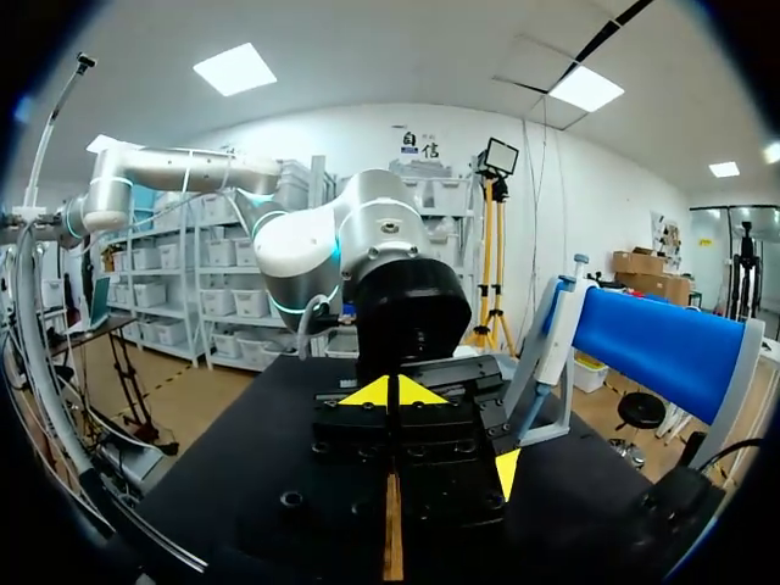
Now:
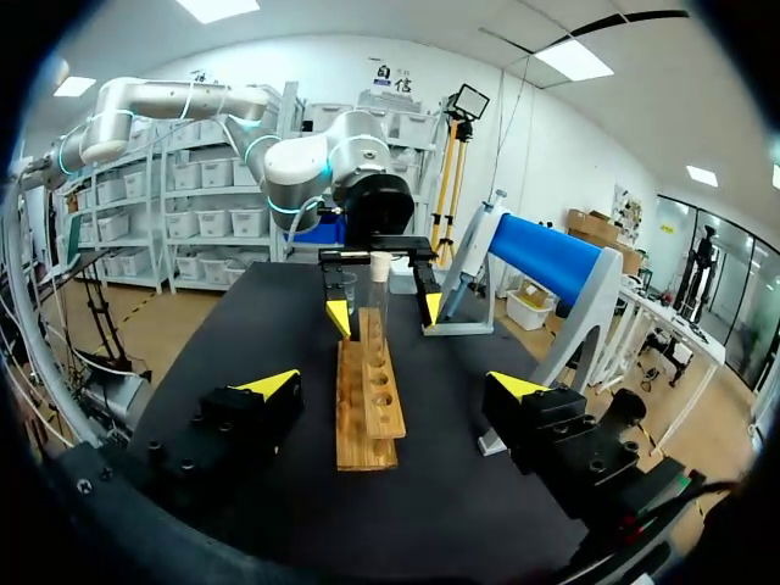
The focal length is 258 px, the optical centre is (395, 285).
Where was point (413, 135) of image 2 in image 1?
[449, 203]
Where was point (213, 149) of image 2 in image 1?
hidden
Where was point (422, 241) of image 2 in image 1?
[485, 366]
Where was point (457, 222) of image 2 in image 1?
[506, 290]
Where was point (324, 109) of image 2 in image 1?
hidden
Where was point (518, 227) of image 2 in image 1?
[609, 304]
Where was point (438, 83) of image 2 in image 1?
[464, 143]
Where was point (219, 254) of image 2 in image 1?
[258, 334]
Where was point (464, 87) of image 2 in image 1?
[492, 141]
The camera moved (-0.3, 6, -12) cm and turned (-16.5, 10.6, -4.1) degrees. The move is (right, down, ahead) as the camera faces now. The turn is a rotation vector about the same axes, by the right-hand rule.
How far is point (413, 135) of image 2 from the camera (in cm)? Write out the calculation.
In image 1: (449, 203)
Lens distortion: too large to triangulate
Estimated depth ≈ 169.9 cm
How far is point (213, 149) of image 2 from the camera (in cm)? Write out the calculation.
In image 1: hidden, so can't triangulate
Estimated depth ≈ 171.7 cm
